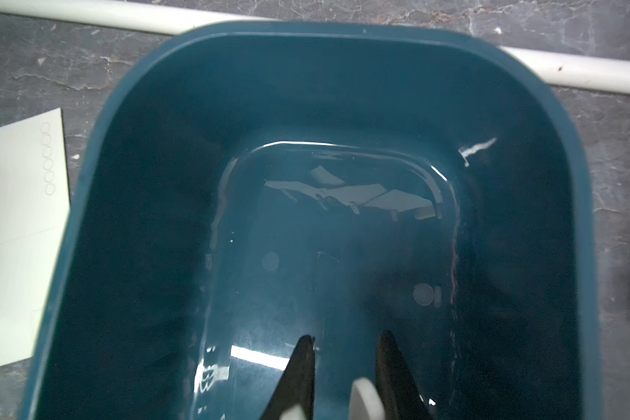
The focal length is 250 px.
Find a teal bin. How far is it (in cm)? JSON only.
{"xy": [333, 181], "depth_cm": 14.5}
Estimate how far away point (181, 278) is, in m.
0.13
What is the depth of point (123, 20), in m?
0.17
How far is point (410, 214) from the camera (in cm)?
14.0
